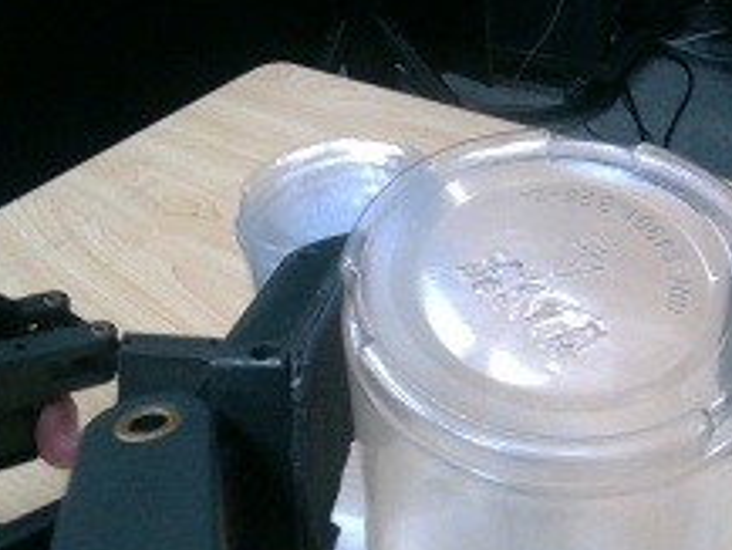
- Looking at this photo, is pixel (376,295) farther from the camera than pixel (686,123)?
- nope
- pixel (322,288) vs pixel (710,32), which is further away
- pixel (710,32)
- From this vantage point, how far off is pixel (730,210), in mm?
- 82 mm
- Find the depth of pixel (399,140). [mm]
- 559 mm
